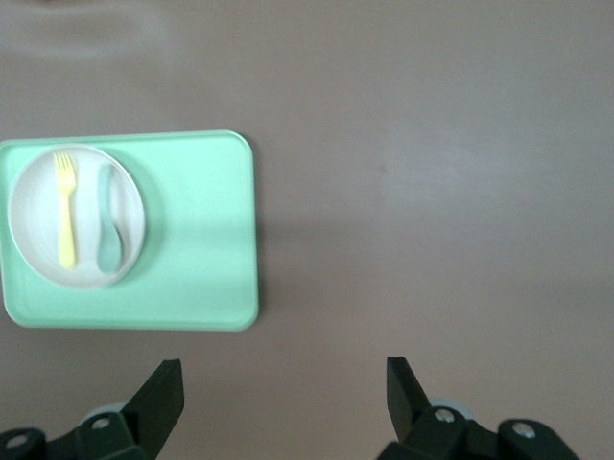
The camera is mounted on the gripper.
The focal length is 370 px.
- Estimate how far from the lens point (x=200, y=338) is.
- The range from the camera to point (x=200, y=338) is 519 mm.
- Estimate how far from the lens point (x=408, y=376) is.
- The range from the camera to point (x=408, y=376) is 132 mm.
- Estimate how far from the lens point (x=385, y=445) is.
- The range from the camera to point (x=385, y=445) is 502 mm.
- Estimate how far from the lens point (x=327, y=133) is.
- The range from the camera to point (x=327, y=133) is 476 mm.
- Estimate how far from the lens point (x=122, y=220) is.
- The range from the camera to point (x=122, y=220) is 514 mm.
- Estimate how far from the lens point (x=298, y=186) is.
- The range from the camera to point (x=298, y=186) is 486 mm.
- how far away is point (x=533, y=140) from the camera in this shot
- Looking through the camera, point (x=533, y=140) is about 448 mm away.
